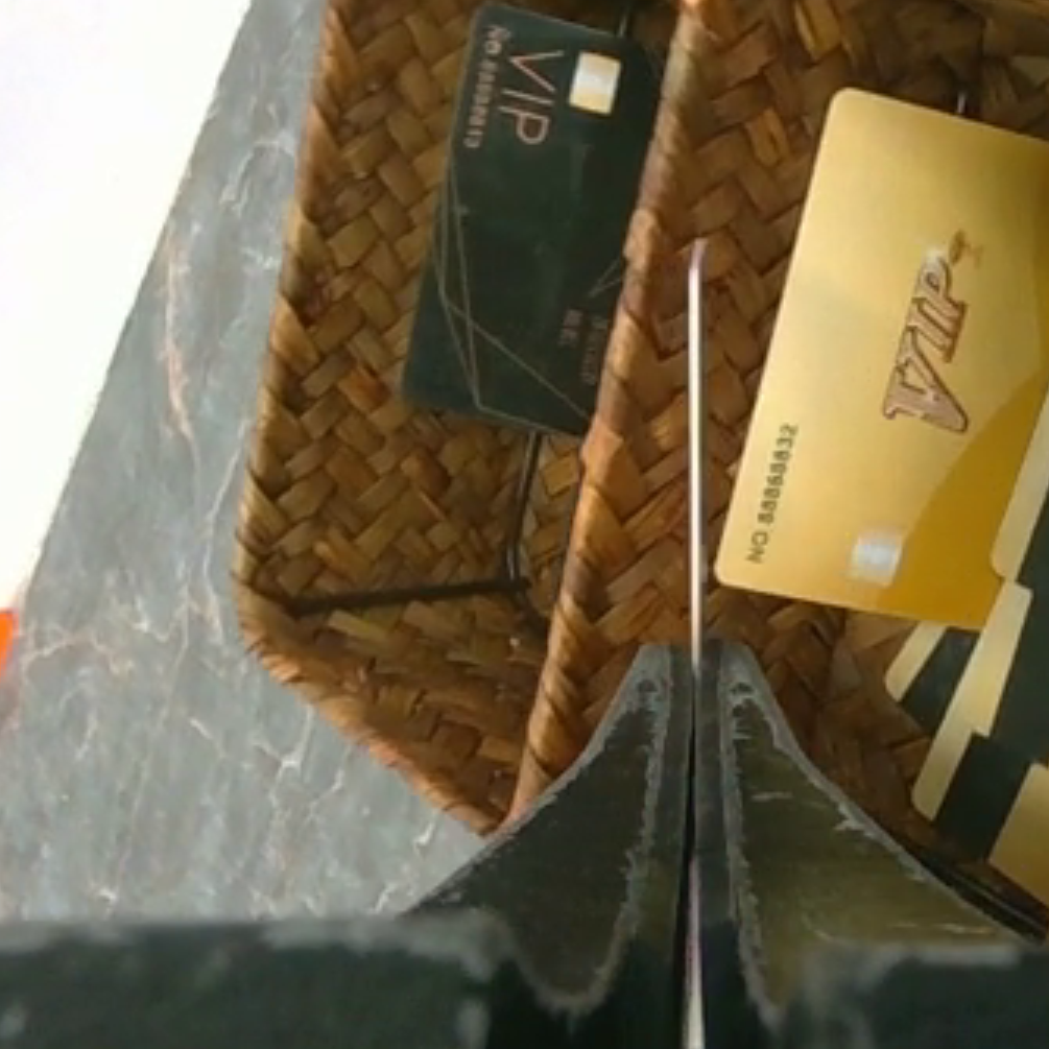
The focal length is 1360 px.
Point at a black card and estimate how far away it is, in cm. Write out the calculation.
Location: (562, 86)
Endpoints: (493, 417), (572, 27)
Apparent size = sqrt((572 - 493)**2 + (417 - 27)**2) = 398 px
Actual size ~ 8.3 cm
Distance = focal length * actual size / apparent size = 1360 * 8.3 / 398 = 28.4 cm
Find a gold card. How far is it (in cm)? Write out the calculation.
Location: (947, 230)
Endpoints: (855, 604), (979, 122)
Apparent size = sqrt((979 - 855)**2 + (604 - 122)**2) = 498 px
Actual size ~ 8.4 cm
Distance = focal length * actual size / apparent size = 1360 * 8.4 / 498 = 22.9 cm
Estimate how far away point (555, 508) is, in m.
0.32
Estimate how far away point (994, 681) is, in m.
0.24
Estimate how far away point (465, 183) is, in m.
0.28
